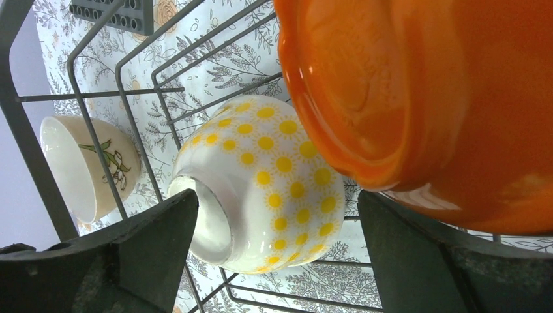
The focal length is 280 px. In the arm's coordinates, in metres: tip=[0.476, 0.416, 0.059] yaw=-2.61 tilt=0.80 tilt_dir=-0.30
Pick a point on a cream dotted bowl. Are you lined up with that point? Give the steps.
Cream dotted bowl: at (267, 186)
Spot straight below the gripper: (277, 194)
Error right in the picture ~ 0.008 m (as if seen from straight overhead; perspective puts the point's pixel left of the landing spot)
Error up in the picture ~ 0.013 m
Picture right, in the arm's axes = (cos(yaw), sin(yaw)) = (cos(-2.61), sin(-2.61)) = (-0.862, -0.507)
Picture up, in the arm's axes = (-sin(yaw), cos(yaw)) = (0.507, -0.862)
Move = error right * picture right + error up * picture up = 0.008 * (-0.862, -0.507) + 0.013 * (0.507, -0.862) = (0.000, -0.015) m
Goal = tip + move = (0.476, 0.416) + (0.000, -0.015) = (0.476, 0.401) m
Length of the move = sqrt(0.000**2 + (-0.015)**2) = 0.015 m
Lined up (within 0.02 m)? 0.015 < 0.02, so yes
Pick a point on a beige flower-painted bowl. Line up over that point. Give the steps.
Beige flower-painted bowl: at (70, 151)
Spot straight below the gripper: (277, 194)
Error right in the picture ~ -0.252 m
Error up in the picture ~ -0.016 m (as if seen from straight overhead; perspective puts the point's pixel above the landing spot)
Picture right, in the arm's axes = (cos(yaw), sin(yaw)) = (cos(-2.61), sin(-2.61)) = (-0.862, -0.507)
Picture up, in the arm's axes = (-sin(yaw), cos(yaw)) = (0.507, -0.862)
Move = error right * picture right + error up * picture up = -0.252 * (-0.862, -0.507) + (-0.016) * (0.507, -0.862) = (0.209, 0.142) m
Goal = tip + move = (0.476, 0.416) + (0.209, 0.142) = (0.685, 0.558) m
Length of the move = sqrt(0.209**2 + 0.142**2) = 0.253 m
Already lined up (within 0.02 m)? 0.253 >= 0.02, so no
